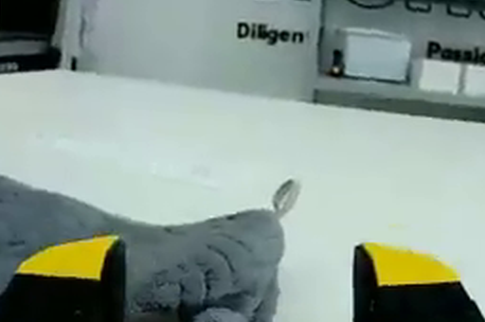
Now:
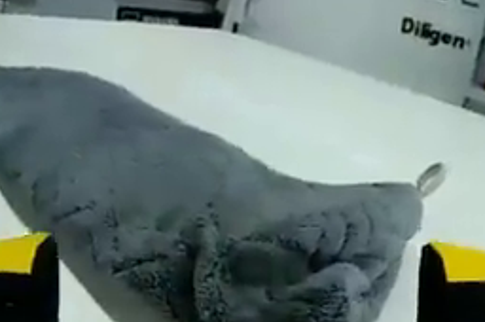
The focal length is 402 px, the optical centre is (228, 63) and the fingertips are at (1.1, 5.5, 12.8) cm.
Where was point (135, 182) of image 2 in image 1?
out of view
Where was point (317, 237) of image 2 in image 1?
[177, 292]
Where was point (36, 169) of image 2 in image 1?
out of view
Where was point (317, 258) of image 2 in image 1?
[184, 311]
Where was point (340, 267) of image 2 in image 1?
[210, 316]
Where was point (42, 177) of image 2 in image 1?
out of view
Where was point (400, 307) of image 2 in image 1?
out of view
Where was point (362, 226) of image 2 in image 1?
[222, 269]
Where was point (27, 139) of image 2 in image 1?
out of view
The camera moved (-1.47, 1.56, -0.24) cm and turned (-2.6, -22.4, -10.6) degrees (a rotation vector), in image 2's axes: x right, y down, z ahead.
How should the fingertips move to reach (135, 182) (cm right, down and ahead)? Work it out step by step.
In image 1: out of view, so can't triangulate
Depth ≈ 21.2 cm
Right of the camera ≈ -5.2 cm
Down from the camera ≈ 6.6 cm
Offset = (right, down, depth) - fingertips = (-5.2, 6.6, 21.2) - (1.1, 5.5, 12.8) = (-6.3, 1.1, 8.4) cm
Between the fingers? no
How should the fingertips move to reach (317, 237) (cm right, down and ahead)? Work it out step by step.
In image 1: (177, 292)
Lens distortion: too large to triangulate
Depth ≈ 16.5 cm
Right of the camera ≈ 4.0 cm
Down from the camera ≈ 7.8 cm
Offset = (right, down, depth) - fingertips = (4.0, 7.8, 16.5) - (1.1, 5.5, 12.8) = (2.9, 2.3, 3.7) cm
Between the fingers? no
